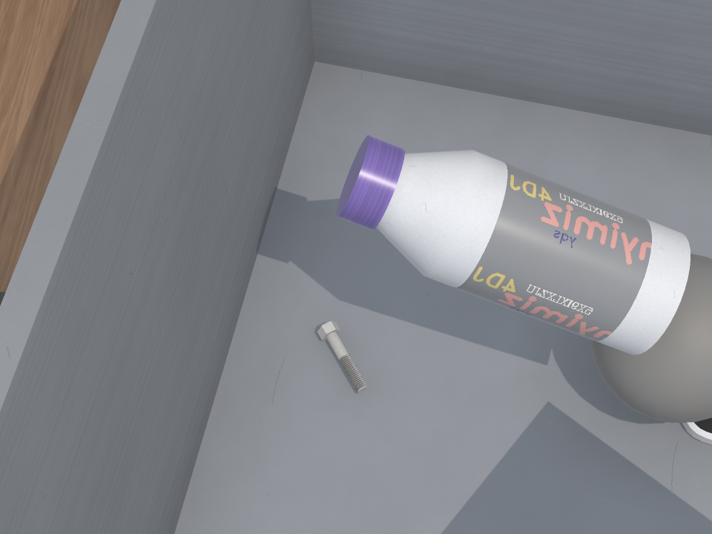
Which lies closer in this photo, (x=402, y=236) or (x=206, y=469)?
(x=402, y=236)

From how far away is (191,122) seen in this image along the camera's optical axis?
363 mm

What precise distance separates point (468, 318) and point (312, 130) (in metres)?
0.12

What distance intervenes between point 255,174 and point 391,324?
0.09 m

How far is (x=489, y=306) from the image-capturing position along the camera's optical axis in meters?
0.50

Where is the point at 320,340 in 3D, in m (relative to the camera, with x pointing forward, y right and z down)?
(0.496, -0.015, 0.031)

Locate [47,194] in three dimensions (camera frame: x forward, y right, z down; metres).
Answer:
(0.279, -0.074, -0.017)

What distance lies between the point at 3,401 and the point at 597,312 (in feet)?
0.69

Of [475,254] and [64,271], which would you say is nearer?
[64,271]

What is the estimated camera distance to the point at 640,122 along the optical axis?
54.3 centimetres

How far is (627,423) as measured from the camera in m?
0.48

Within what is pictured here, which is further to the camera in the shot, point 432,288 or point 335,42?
point 335,42

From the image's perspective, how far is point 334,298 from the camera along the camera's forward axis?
50.5 centimetres

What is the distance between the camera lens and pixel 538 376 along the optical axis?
489 mm

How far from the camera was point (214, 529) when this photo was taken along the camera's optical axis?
18.17 inches

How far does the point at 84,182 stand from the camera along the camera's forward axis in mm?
281

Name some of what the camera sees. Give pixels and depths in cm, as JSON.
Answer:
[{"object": "bolt", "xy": [342, 354], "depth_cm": 48.7}]

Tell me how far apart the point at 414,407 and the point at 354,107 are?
15.0 centimetres
